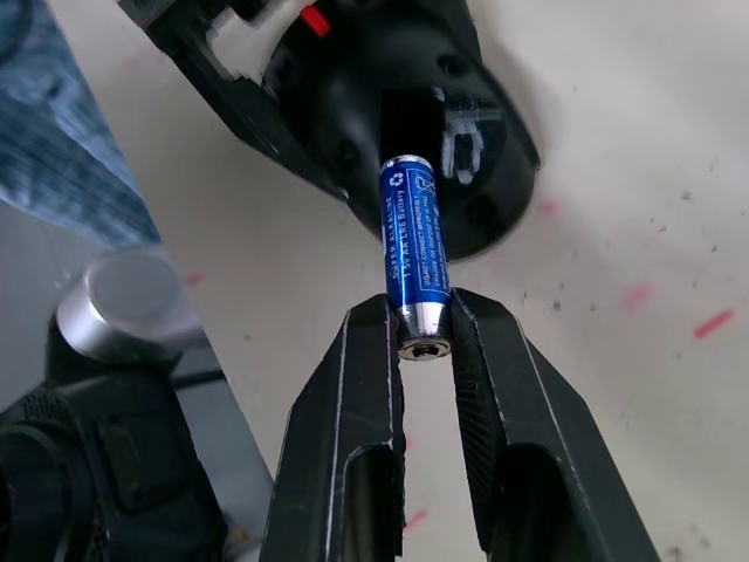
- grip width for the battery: 0.014 metres
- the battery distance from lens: 0.107 metres
